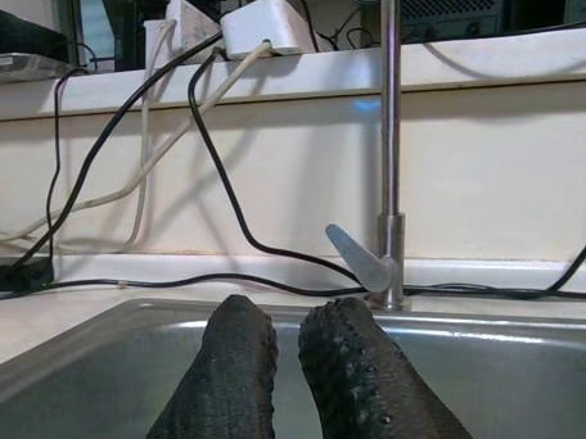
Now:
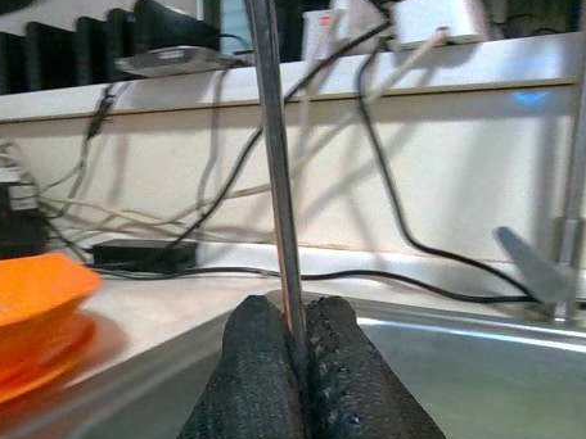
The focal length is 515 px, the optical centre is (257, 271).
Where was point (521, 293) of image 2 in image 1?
[357, 284]
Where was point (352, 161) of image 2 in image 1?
[201, 167]
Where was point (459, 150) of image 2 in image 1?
[295, 155]
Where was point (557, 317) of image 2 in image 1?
[388, 304]
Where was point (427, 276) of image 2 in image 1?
[276, 275]
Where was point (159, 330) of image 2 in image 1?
out of view
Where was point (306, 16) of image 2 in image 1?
[145, 25]
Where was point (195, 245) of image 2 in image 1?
[50, 260]
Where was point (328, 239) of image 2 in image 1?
[183, 245]
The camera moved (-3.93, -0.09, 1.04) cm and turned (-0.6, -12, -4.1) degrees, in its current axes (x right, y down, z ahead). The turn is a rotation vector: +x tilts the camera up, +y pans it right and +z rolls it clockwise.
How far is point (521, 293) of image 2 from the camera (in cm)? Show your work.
Match in image 1: (357, 284)
Lens distortion: small
With the camera's turn undone = (357, 284) rotated by (0.6, 12, 4.1) degrees = (474, 291)
Parallax in x = 474 - 521 = -47 px
Pixels from centre = 474 - 257 = 217 px
Depth = (focal length * move right - pixels from centre * move ahead) / parallax = (515 * (-3.93) - 217 * 1.04) / (-47) = (-2023.95 - 225.68) / (-47) = -2249.63 / (-47) = 47.9 cm
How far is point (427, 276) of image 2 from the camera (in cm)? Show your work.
Match in image 1: (276, 275)
Lens distortion: small
With the camera's turn undone = (276, 275) rotated by (0.6, 12, 4.1) degrees = (386, 275)
Parallax in x = 386 - 427 = -41 px
Pixels from centre = 386 - 257 = 129 px
Depth = (focal length * move right - pixels from centre * move ahead) / parallax = (515 * (-3.93) - 129 * 1.04) / (-41) = (-2023.95 - 134.16) / (-41) = -2158.11 / (-41) = 52.6 cm
